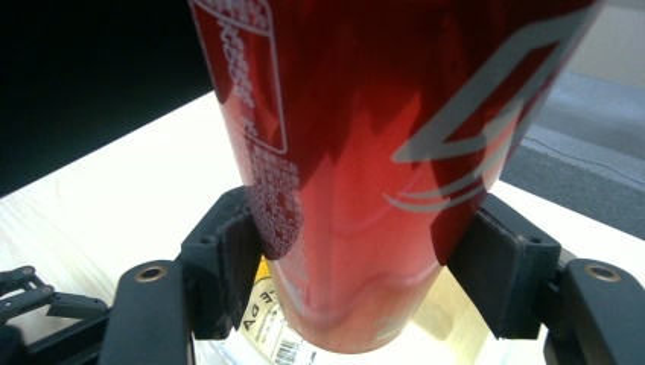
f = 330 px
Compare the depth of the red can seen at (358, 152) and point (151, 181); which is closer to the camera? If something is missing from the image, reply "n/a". The red can seen at (358, 152)
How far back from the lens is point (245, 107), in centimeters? 4.7 cm
